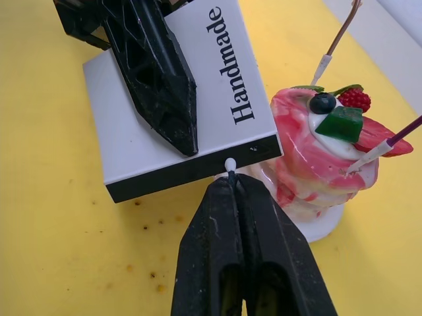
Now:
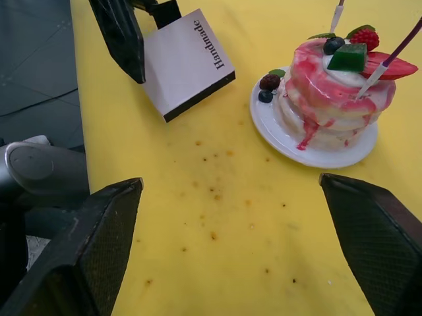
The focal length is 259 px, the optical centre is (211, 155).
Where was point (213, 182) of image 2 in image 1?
[155, 264]
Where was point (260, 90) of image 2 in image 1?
hidden
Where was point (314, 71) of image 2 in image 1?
[299, 132]
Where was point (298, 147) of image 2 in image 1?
hidden
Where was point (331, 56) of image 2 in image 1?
[321, 117]
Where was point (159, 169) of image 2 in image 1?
[76, 244]
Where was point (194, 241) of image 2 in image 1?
out of view
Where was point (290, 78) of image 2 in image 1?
hidden
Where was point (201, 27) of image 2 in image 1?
moved
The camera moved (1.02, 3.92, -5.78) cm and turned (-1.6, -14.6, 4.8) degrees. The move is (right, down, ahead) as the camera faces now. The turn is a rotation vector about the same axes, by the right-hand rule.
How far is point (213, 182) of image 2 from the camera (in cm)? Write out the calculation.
In image 1: (155, 264)
Lens distortion: small
Without the rotation = (155, 264) rotated by (1.6, 14.6, -4.8) degrees = (231, 255)
Parallax in y = 255 − 182 = 73 px
Pixels from centre = 255 − 155 = 100 px
Depth = (focal length × move down − pixels from centre × move ahead) ÷ parallax = (259 × 3.92 − 100 × (-5.78)) ÷ 73 = (1015.28 − (-578)) ÷ 73 = 1593.28 ÷ 73 = 21.8 cm
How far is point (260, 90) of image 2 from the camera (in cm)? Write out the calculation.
In image 1: hidden, so can't triangulate
Depth by eye ≈ 25.5 cm
